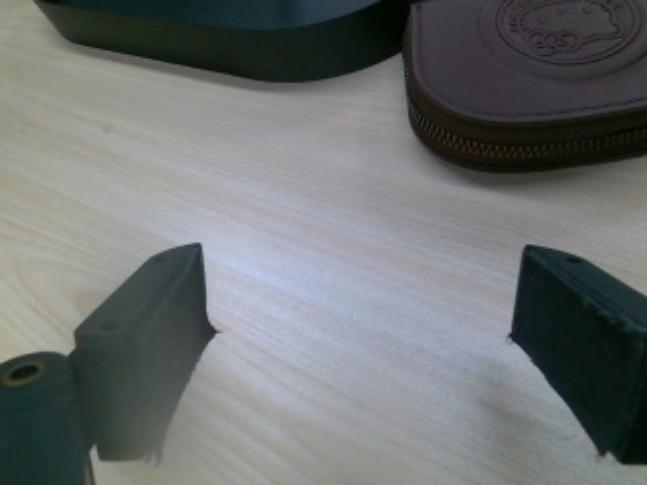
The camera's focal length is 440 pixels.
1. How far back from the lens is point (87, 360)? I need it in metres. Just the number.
0.065
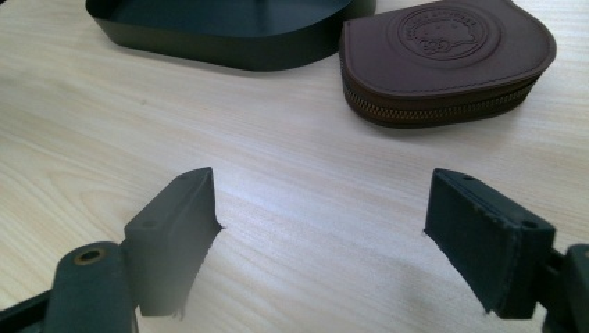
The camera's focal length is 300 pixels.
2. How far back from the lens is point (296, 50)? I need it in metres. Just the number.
0.210
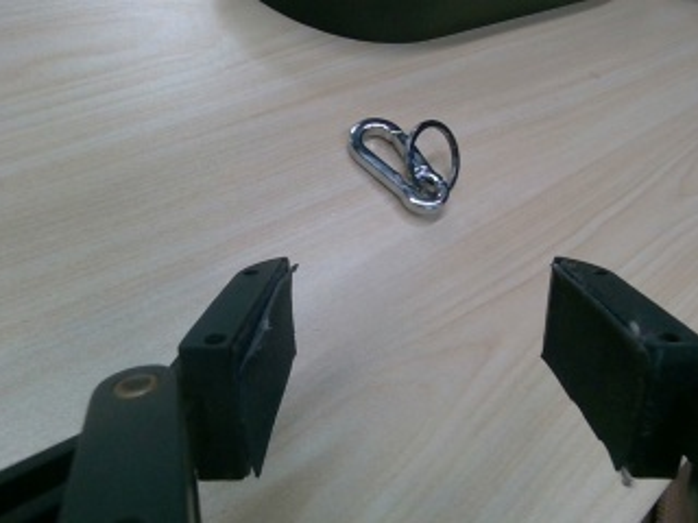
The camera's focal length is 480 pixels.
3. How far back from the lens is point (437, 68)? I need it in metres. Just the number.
0.226
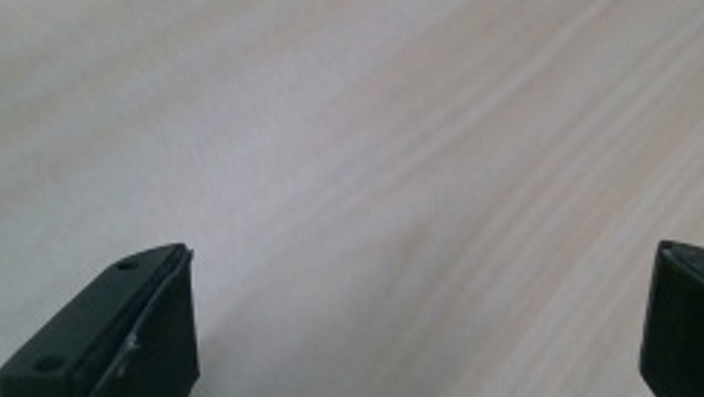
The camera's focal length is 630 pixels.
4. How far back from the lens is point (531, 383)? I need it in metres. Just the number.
0.135
